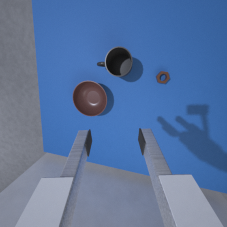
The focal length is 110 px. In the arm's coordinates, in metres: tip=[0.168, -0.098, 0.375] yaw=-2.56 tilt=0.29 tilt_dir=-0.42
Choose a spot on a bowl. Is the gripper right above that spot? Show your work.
Bowl: pixel (89, 98)
Where the gripper would land: (127, 94)
Gap right in the image ≈ -0.159 m
Gap up in the image ≈ -0.015 m
Image right, in the arm's axes = (cos(yaw), sin(yaw)) = (cos(-2.56), sin(-2.56)) = (-0.836, -0.549)
Image up, in the arm's axes = (-sin(yaw), cos(yaw)) = (0.549, -0.836)
Move = gap right × image right + gap up × image up = -0.159 × (-0.836, -0.549) + (-0.015) × (0.549, -0.836) = (0.125, 0.100) m
Goal = tip + move = (0.168, -0.098) + (0.125, 0.100) = (0.293, 0.002) m
Length of the move = √(0.125² + 0.100²) = 0.160 m
Lined up (within 0.02 m)? 0.160 ≥ 0.02, so no
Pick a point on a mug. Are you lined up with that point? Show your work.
Mug: pixel (118, 61)
Where the gripper would land: (127, 94)
Gap right in the image ≈ -0.035 m
Gap up in the image ≈ 0.120 m
Image right, in the arm's axes = (cos(yaw), sin(yaw)) = (cos(-2.56), sin(-2.56)) = (-0.836, -0.549)
Image up, in the arm's axes = (-sin(yaw), cos(yaw)) = (0.549, -0.836)
Move = gap right × image right + gap up × image up = -0.035 × (-0.836, -0.549) + 0.120 × (0.549, -0.836) = (0.095, -0.081) m
Goal = tip + move = (0.168, -0.098) + (0.095, -0.081) = (0.263, -0.179) m
Length of the move = √(0.095² + (-0.081)²) = 0.125 m
Lined up (within 0.02 m)? 0.125 ≥ 0.02, so no
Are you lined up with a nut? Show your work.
Nut: pixel (166, 78)
Where the gripper would land: (127, 94)
Gap right in the image ≈ 0.136 m
Gap up in the image ≈ 0.057 m
Image right, in the arm's axes = (cos(yaw), sin(yaw)) = (cos(-2.56), sin(-2.56)) = (-0.836, -0.549)
Image up, in the arm's axes = (-sin(yaw), cos(yaw)) = (0.549, -0.836)
Move = gap right × image right + gap up × image up = 0.136 × (-0.836, -0.549) + 0.057 × (0.549, -0.836) = (-0.082, -0.122) m
Goal = tip + move = (0.168, -0.098) + (-0.082, -0.122) = (0.086, -0.220) m
Length of the move = √((-0.082)² + (-0.122)²) = 0.147 m
Lined up (within 0.02 m)? 0.147 ≥ 0.02, so no
